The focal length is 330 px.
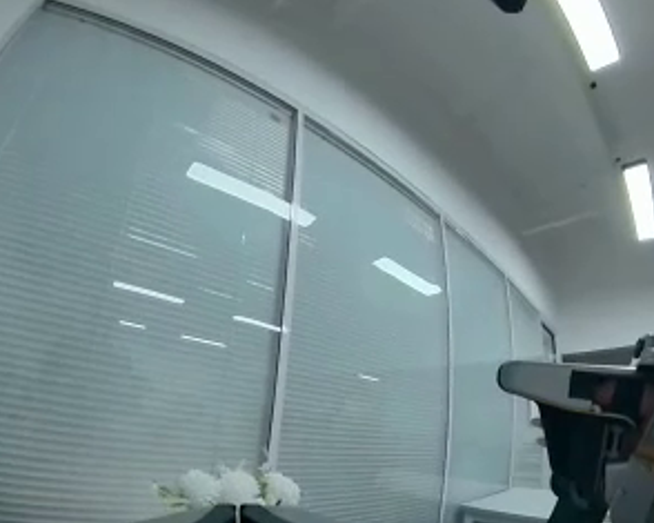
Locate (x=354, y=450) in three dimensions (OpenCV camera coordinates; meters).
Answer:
(0.126, 0.663, 1.095)

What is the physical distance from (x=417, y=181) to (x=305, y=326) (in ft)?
4.164

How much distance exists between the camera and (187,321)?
2.722ft

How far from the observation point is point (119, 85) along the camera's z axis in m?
0.911

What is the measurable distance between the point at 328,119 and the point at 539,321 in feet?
9.803

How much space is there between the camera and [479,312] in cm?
215.0

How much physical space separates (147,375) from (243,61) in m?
1.287

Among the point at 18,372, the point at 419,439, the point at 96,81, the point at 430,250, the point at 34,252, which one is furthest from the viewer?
the point at 430,250

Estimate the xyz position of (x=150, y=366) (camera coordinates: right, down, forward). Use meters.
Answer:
(-0.431, 0.248, 0.719)

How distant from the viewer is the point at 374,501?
109.8cm

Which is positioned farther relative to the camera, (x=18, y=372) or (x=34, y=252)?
(x=34, y=252)

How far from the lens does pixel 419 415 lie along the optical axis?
1418 mm

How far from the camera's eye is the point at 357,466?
3.548 ft

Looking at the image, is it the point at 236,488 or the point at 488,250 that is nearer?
the point at 236,488

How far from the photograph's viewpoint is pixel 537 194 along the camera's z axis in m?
3.469

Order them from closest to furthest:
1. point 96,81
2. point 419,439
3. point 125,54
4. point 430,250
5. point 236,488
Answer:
1. point 236,488
2. point 96,81
3. point 125,54
4. point 419,439
5. point 430,250

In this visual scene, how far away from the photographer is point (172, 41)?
43.00 inches

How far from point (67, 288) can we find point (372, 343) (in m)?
1.072

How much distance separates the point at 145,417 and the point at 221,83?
1.192 metres

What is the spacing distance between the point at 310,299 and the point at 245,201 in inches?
15.37

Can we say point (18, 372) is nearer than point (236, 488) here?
No

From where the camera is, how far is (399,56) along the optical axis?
231.2 centimetres

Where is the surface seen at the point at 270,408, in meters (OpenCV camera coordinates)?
(-0.157, 0.432, 0.921)
